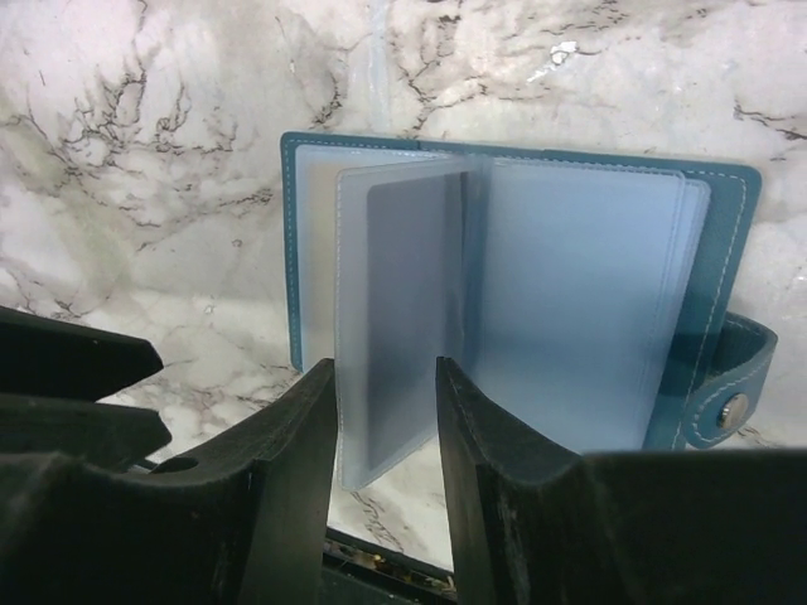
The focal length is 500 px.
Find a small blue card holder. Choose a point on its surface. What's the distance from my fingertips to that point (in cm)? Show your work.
Where the fingertips would meet: at (386, 370), depth ≈ 14.9 cm
Small blue card holder: at (570, 274), depth ≈ 15.3 cm
Forward = object depth − fingertip depth = 15.3 − 14.9 = 0.4 cm
Right of the fingertips ≈ 5.7 cm
Down from the fingertips ≈ -2.9 cm
Total distance = √(forward² + right² + down²) = √(0.4² + 5.7² + (-2.9)²) = 6.4 cm
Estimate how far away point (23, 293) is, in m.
0.325
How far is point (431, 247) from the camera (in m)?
0.149
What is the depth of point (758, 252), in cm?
13.8
